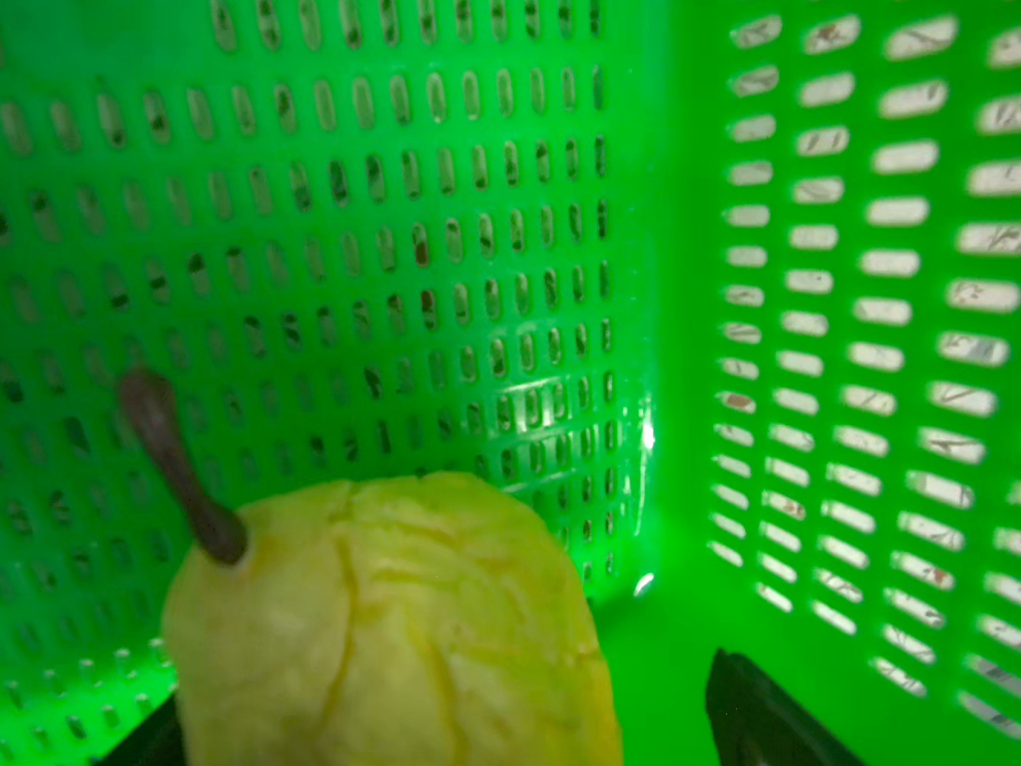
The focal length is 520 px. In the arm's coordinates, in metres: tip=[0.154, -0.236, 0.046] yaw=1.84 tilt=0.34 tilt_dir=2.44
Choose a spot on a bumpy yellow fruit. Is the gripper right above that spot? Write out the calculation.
Bumpy yellow fruit: at (399, 663)
Going straight down, the gripper lands at: (431, 583)
Gap right in the image ~ -0.015 m
Gap up in the image ~ 0.027 m (as if seen from straight overhead; perspective puts the point's pixel below the landing spot)
Image right, in the arm's axes = (cos(yaw), sin(yaw)) = (cos(1.84), sin(1.84)) = (-0.266, 0.964)
Image up, in the arm's axes = (-sin(yaw), cos(yaw)) = (-0.964, -0.266)
Move = gap right * image right + gap up * image up = -0.015 * (-0.266, 0.964) + 0.027 * (-0.964, -0.266) = (-0.022, -0.022) m
New position = tip + move = (0.154, -0.236) + (-0.022, -0.022) = (0.132, -0.258) m
Length of the move = sqrt((-0.022)**2 + (-0.022)**2) = 0.031 m
Lined up (within 0.02 m)? 0.031 >= 0.02, so no
